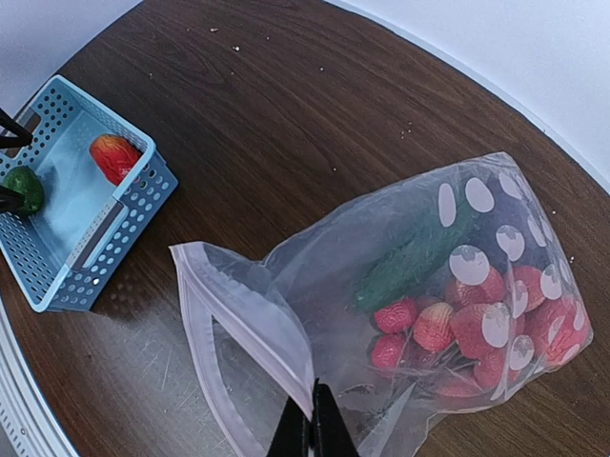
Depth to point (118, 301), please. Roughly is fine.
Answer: 311mm
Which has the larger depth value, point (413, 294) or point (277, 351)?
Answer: Point (413, 294)
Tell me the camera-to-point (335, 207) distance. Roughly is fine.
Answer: 325mm
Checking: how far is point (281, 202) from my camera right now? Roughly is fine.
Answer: 332mm
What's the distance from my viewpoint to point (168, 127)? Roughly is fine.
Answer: 381mm
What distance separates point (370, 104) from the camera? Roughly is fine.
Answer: 364mm
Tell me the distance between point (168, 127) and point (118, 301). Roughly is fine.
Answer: 226mm
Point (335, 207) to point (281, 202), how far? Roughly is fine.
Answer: 55mm
